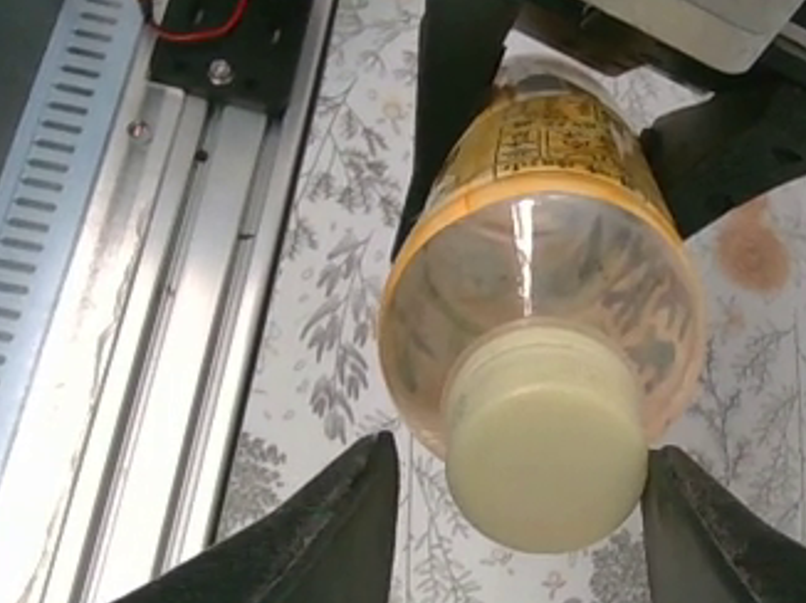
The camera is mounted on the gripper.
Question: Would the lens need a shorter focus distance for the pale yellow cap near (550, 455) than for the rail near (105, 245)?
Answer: yes

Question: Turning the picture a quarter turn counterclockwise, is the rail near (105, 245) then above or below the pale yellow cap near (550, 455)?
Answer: below

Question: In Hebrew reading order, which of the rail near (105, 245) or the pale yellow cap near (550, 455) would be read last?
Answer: the rail

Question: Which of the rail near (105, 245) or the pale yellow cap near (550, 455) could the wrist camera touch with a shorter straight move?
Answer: the pale yellow cap

